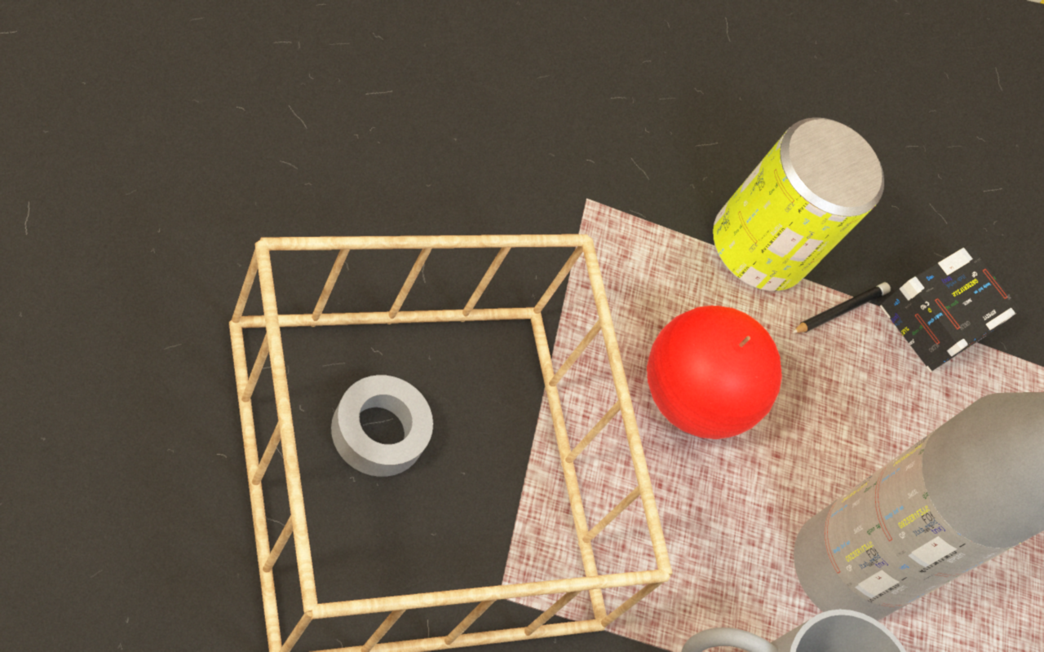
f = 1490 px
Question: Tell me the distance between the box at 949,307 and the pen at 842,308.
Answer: 7.2 centimetres

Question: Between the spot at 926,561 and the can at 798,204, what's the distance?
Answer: 24.0 centimetres

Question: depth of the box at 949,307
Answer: 101.9 centimetres

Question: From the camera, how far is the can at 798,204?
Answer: 93.9 centimetres

